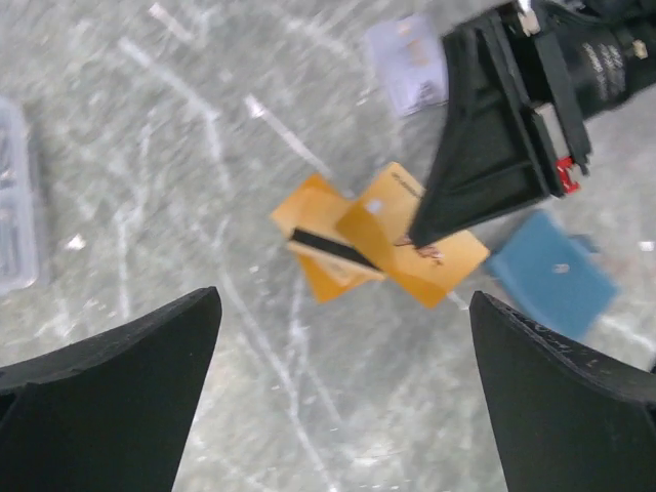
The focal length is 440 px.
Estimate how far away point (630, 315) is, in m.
0.41
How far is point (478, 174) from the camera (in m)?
0.25
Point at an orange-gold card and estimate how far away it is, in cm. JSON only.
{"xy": [431, 269], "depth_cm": 27.5}
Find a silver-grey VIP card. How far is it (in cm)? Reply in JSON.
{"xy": [406, 53], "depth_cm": 40.7}
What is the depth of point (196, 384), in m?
0.13
